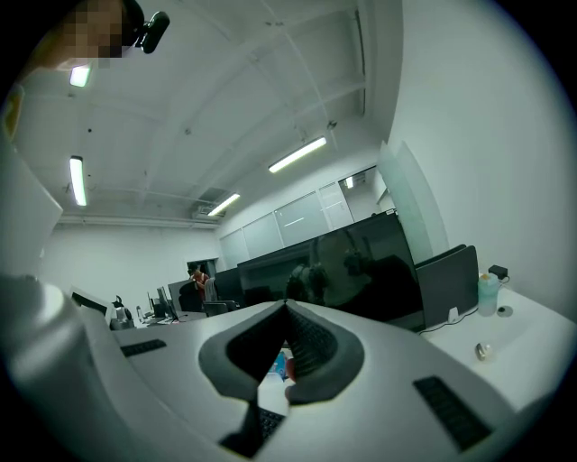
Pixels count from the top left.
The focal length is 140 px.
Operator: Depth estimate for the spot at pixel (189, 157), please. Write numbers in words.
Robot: Two hundred eleven centimetres
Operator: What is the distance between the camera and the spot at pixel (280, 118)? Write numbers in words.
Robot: Two hundred centimetres
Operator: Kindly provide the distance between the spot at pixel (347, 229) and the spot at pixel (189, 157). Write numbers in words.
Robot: Three hundred seven centimetres
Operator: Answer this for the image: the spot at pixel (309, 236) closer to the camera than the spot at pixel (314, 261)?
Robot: No
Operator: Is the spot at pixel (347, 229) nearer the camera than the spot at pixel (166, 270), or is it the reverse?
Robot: The spot at pixel (347, 229)
